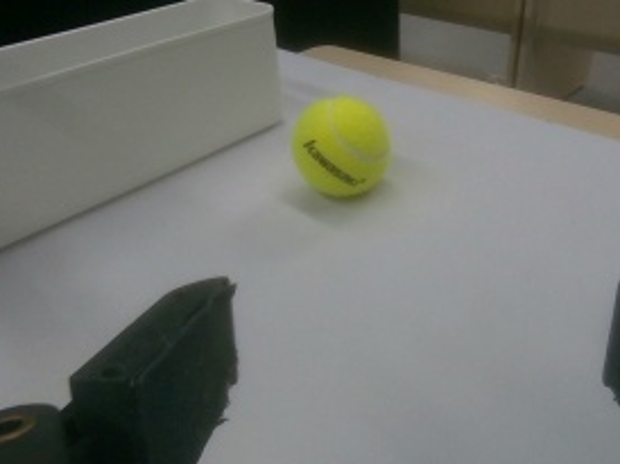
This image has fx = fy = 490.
Q: The ball width?
[A] 6.4 cm
[B] 18.5 cm
[C] 10.9 cm
[D] 3.8 cm
A: [A]
Q: Report the point-to-point distance between the bin at (91, 121) and the ball at (342, 145).
[A] 35.8 cm
[B] 17.1 cm
A: [B]
